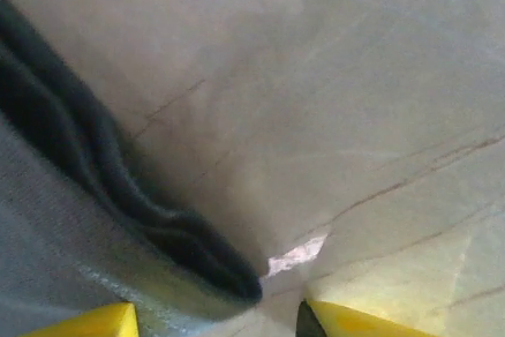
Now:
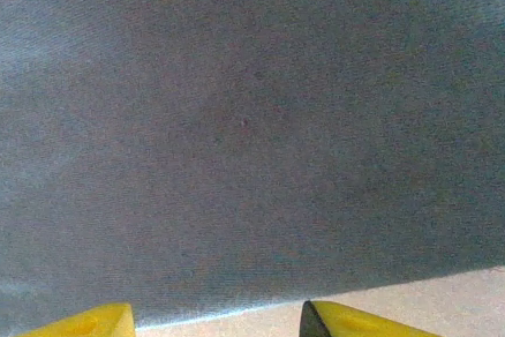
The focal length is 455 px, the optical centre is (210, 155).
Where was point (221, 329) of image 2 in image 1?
out of view
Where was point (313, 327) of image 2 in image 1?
on the gripper
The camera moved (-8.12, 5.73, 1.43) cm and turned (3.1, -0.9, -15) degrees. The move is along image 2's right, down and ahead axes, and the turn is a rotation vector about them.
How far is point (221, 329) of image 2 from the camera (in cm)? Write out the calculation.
Match in image 1: out of view, so can't triangulate
Depth by eye ≈ 14.4 cm
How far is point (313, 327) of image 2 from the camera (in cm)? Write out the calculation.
Match in image 1: it moves with the camera, so can't triangulate
Depth by eye ≈ 8.2 cm
